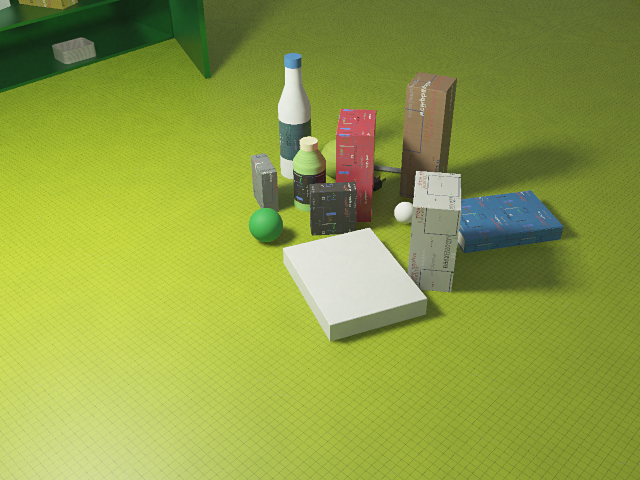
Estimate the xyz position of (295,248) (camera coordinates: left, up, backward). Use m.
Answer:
(0.038, -0.013, -1.112)

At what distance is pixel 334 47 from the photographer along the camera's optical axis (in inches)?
75.60

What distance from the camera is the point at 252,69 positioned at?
1.797 m

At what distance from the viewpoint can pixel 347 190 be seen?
3.771ft

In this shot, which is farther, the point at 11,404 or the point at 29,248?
the point at 29,248

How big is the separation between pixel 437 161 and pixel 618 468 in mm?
589

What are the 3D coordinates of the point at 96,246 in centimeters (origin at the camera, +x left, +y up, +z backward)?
(37.0, -1.1, -117.4)

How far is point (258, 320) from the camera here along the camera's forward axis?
1022 millimetres

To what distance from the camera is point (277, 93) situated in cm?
167.5

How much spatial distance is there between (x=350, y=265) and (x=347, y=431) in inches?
11.48

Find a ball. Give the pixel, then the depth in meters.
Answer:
(404,212), 1.197 meters

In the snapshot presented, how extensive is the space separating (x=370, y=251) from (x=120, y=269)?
1.300ft

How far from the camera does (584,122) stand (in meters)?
1.537

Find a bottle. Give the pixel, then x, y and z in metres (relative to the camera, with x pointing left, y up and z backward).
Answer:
[292,114], at (0.049, 0.225, -1.270)

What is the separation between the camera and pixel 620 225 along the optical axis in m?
1.213

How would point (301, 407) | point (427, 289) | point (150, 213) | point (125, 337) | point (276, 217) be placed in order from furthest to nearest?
point (150, 213)
point (276, 217)
point (427, 289)
point (125, 337)
point (301, 407)

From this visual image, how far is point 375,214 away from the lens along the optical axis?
4.090 ft

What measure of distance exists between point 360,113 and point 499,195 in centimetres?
28.6

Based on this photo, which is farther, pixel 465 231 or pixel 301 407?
pixel 465 231
